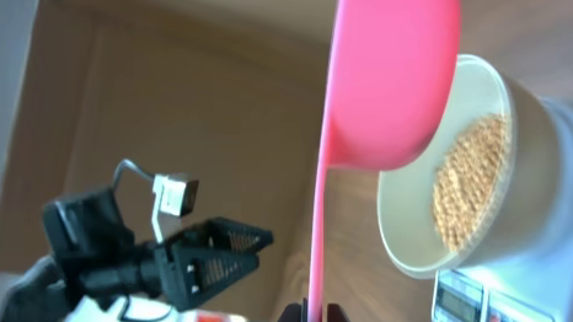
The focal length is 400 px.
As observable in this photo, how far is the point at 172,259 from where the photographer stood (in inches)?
15.46

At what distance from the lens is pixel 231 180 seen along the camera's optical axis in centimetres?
106.3

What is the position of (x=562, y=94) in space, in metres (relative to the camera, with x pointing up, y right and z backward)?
(0.056, 0.228, -0.313)

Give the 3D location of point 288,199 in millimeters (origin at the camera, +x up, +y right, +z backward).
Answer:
(-106, 8, -1086)

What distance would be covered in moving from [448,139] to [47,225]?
0.42m

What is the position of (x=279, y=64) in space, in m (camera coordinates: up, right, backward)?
(0.252, -0.014, -1.060)

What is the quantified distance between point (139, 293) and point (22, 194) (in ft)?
2.41

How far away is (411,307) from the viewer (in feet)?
1.48

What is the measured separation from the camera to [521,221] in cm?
23.6

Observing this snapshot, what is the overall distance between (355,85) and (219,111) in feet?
3.19

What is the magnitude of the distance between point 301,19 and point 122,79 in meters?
0.46

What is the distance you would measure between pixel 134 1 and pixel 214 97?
0.957 ft

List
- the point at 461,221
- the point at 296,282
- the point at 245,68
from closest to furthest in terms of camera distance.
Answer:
1. the point at 461,221
2. the point at 296,282
3. the point at 245,68

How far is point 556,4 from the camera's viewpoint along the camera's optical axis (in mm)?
345

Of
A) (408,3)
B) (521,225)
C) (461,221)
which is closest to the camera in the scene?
(408,3)

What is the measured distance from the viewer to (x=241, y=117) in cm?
105.6

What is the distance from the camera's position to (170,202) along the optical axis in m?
0.44

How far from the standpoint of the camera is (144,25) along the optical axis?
100.9cm

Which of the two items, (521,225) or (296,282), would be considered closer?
(521,225)

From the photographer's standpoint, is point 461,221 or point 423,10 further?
point 461,221

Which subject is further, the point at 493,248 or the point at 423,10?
the point at 493,248

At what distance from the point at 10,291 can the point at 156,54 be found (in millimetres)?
708

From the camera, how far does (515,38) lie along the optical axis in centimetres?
38.7
